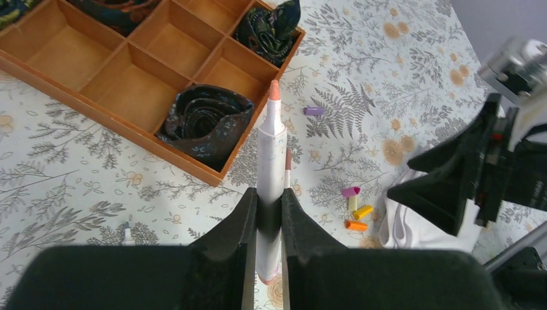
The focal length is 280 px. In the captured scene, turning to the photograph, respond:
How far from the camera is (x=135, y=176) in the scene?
321 millimetres

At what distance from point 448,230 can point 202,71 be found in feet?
1.074

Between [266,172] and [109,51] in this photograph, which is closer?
[266,172]

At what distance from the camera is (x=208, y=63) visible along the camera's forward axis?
0.350 metres

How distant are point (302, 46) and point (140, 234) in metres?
0.371

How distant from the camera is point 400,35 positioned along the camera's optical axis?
56.7cm

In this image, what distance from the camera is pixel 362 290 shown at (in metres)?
0.031

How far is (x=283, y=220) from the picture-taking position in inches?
4.00

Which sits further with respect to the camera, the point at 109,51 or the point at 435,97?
the point at 435,97

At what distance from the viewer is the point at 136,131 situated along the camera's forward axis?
289 mm

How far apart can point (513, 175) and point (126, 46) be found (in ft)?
1.330

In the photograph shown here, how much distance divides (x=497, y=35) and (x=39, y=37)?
0.877 meters

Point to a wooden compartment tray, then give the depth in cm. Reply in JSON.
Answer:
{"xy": [60, 54], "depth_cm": 32.4}

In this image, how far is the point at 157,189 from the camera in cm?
32.6

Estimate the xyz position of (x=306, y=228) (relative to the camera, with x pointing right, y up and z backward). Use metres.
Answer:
(0.010, -0.023, -0.090)

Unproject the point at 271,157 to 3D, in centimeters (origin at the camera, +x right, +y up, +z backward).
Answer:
(-0.1, 0.0, -11.7)

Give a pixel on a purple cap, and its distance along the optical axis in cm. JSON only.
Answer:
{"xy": [314, 110], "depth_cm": 43.0}

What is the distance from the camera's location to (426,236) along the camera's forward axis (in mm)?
428

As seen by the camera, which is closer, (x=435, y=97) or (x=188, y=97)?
(x=188, y=97)
